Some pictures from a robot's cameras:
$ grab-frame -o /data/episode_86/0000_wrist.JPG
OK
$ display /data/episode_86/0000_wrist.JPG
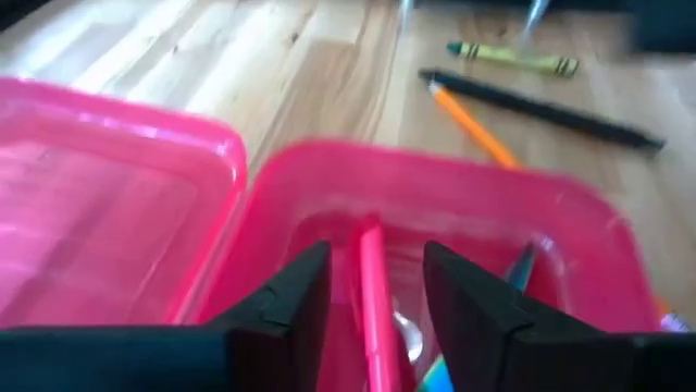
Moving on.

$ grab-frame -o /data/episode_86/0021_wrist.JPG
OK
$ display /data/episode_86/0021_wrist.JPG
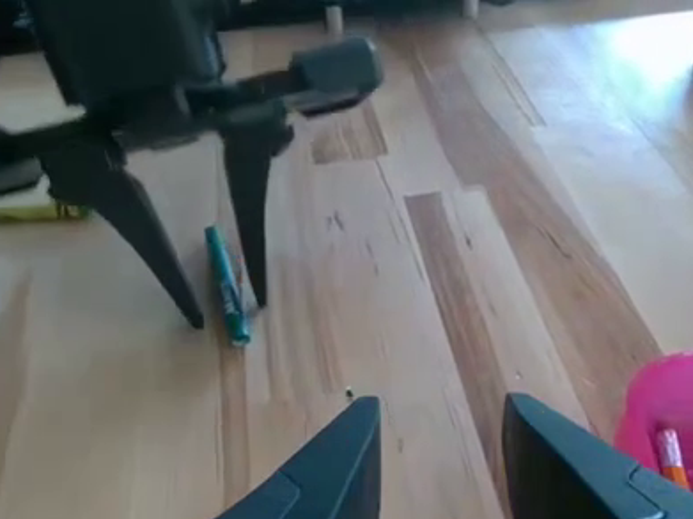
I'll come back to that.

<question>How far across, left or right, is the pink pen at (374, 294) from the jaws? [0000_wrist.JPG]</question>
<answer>Around 0.001 meters left.</answer>
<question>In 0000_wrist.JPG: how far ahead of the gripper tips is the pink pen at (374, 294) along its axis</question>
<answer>Estimated 0.015 meters.</answer>
